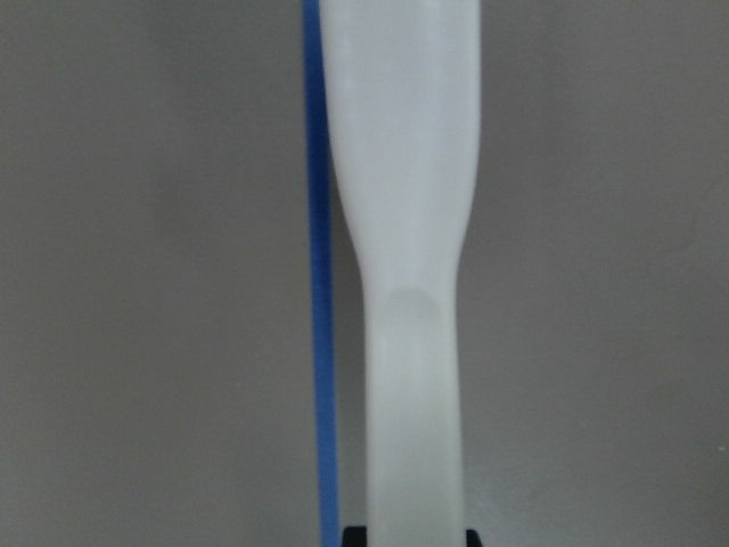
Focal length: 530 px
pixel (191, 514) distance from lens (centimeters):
28
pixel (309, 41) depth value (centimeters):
23
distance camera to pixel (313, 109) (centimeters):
24
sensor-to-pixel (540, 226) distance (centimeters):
25
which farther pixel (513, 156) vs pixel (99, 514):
pixel (99, 514)
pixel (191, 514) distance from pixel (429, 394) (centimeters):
20
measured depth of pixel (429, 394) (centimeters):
13
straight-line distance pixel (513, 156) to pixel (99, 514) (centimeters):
28
